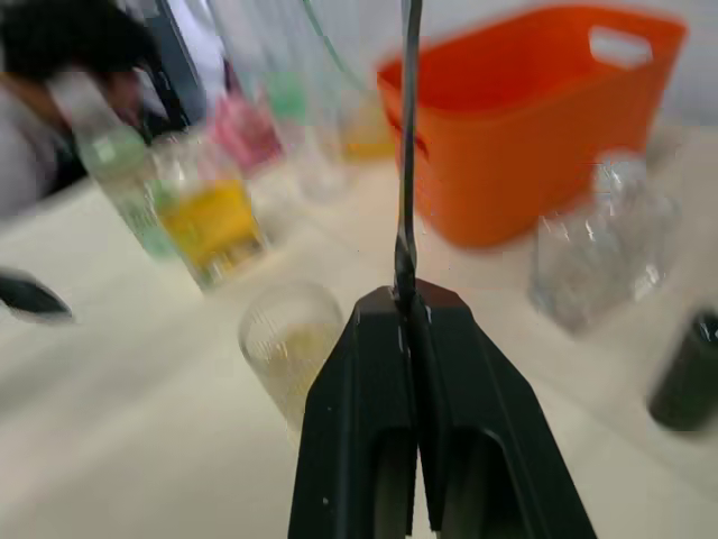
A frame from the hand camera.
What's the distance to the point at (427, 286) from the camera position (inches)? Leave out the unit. 3.3
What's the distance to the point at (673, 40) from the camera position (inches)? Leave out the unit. 14.8
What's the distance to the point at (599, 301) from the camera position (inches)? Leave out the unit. 13.4
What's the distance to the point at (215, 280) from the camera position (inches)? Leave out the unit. 18.5
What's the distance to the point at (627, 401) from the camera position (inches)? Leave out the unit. 11.9
